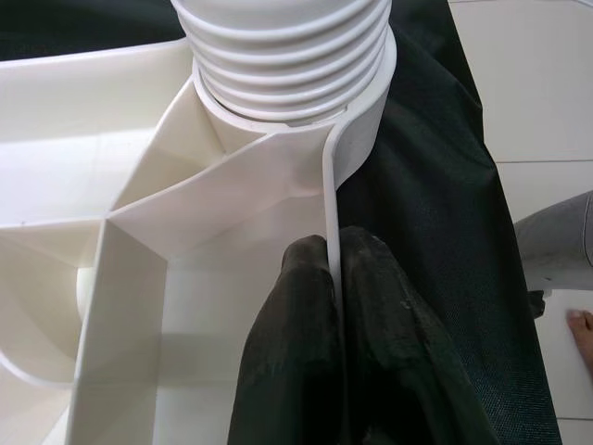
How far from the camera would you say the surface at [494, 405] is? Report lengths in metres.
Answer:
Approximately 0.11 m.
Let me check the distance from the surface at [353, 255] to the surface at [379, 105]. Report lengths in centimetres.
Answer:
Somewhere around 6 cm.
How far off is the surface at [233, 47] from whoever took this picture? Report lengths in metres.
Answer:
Estimated at 0.09 m.
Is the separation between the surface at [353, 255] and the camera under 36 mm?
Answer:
nope
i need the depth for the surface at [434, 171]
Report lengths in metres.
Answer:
About 0.15 m.
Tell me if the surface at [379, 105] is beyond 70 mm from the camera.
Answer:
yep
